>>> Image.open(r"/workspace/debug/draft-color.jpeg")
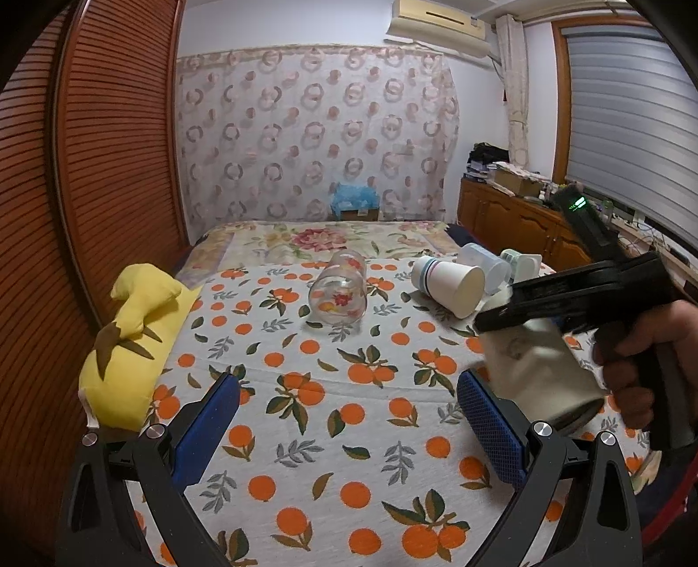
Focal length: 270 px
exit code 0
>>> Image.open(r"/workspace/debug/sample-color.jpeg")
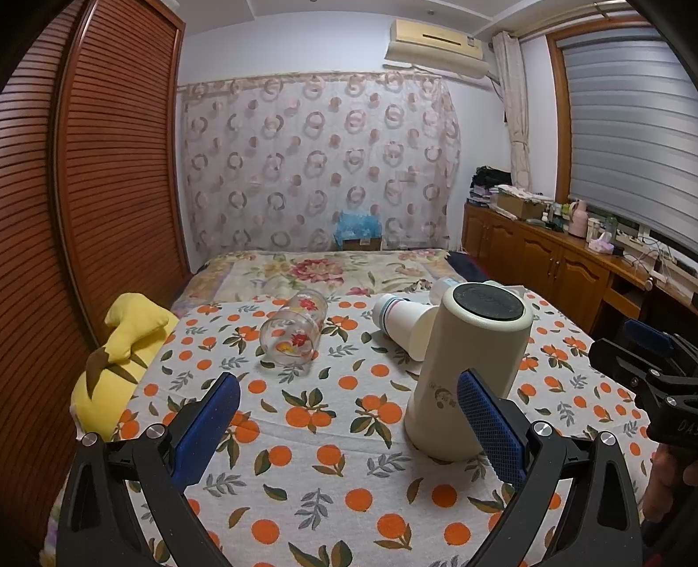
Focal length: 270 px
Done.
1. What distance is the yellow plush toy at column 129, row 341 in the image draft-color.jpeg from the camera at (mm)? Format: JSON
{"estimate_mm": 365}
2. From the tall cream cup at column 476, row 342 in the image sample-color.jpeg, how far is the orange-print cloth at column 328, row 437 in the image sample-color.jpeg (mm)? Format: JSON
{"estimate_mm": 156}
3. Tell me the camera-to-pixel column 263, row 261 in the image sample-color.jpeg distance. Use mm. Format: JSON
{"estimate_mm": 1386}
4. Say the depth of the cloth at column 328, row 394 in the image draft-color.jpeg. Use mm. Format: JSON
{"estimate_mm": 230}
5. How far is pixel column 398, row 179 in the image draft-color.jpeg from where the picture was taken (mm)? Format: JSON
{"estimate_mm": 2147}
